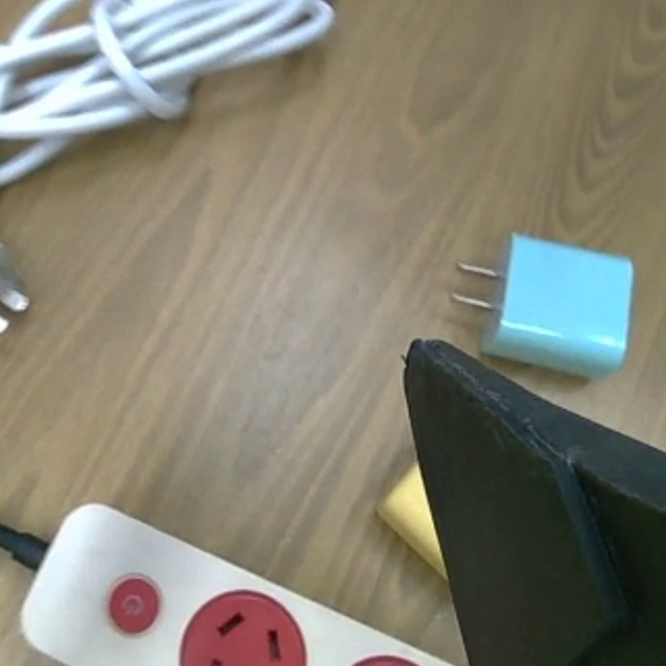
Query: Would the yellow plug be to the right of the fingers in this picture?
Result: Yes.
Query: Relative to the white adapter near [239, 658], is the yellow plug on the left or the right in the image?
Result: Right.
Query: If the yellow plug were slid to the white adapter, which way would it move in the image, down or up?
Result: Down.
Query: Suppose the gripper extends 40 mm forward. Do the fingertips end up beyond the point level with the yellow plug?
Result: Yes.
